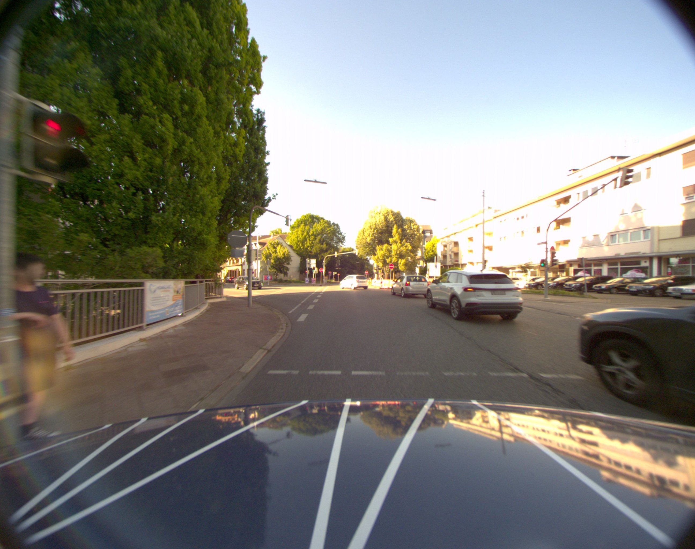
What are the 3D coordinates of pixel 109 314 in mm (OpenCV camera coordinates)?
(-4652, 721, 4748)

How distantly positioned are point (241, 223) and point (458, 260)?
54.3 m

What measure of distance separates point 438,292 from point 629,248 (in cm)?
2798

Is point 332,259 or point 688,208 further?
point 332,259

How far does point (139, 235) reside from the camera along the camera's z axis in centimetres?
886

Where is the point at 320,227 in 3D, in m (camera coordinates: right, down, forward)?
(-8.46, -14.87, 73.72)

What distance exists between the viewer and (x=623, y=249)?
79.4 ft

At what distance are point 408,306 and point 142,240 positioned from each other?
11.6 meters

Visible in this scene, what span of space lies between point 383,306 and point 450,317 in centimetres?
390

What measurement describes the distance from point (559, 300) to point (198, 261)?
23034mm

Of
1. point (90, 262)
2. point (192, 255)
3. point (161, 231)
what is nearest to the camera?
point (90, 262)

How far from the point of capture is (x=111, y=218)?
785cm

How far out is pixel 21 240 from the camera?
18.6 feet

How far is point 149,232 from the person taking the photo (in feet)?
29.0

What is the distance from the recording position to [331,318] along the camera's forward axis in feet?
30.7

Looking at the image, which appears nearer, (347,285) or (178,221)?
(178,221)

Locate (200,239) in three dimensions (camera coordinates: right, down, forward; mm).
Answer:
(-6292, -1595, 10331)

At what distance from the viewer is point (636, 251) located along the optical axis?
2307cm

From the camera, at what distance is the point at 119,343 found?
5.08 metres

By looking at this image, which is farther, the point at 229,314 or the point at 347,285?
the point at 347,285

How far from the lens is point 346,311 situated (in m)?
11.2

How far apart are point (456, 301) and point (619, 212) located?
3041 cm

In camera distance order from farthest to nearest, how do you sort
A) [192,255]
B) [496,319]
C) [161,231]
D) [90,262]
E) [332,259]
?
[332,259] → [192,255] → [161,231] → [90,262] → [496,319]
